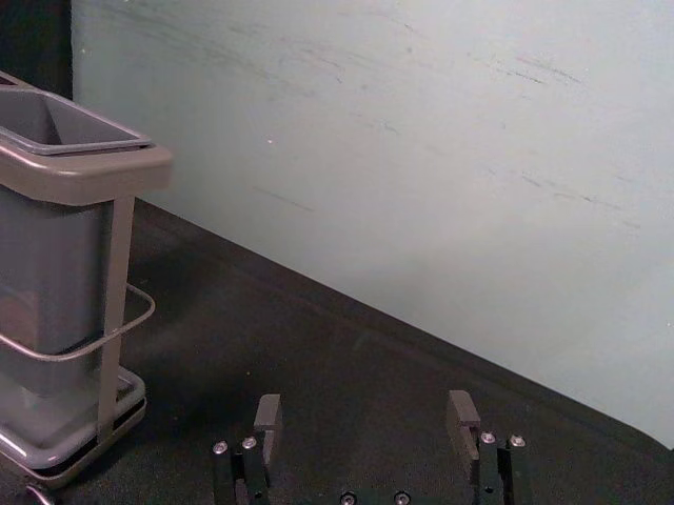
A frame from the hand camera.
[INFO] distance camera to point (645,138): 547 millimetres
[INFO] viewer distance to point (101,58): 764 millimetres
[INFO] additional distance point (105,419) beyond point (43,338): 38 millimetres
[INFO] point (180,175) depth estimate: 801 millimetres
